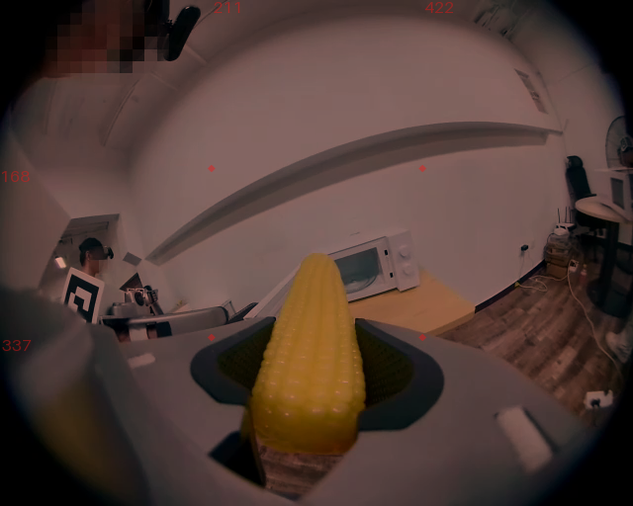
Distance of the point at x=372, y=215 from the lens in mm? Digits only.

904

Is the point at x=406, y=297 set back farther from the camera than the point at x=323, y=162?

No.

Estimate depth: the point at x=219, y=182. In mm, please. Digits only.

874

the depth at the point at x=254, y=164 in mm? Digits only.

811

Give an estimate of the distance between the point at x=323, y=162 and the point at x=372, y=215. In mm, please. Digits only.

468

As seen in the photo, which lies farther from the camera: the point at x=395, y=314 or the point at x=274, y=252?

point at x=274, y=252

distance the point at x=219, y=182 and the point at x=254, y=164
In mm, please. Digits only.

303

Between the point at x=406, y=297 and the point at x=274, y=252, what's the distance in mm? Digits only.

871

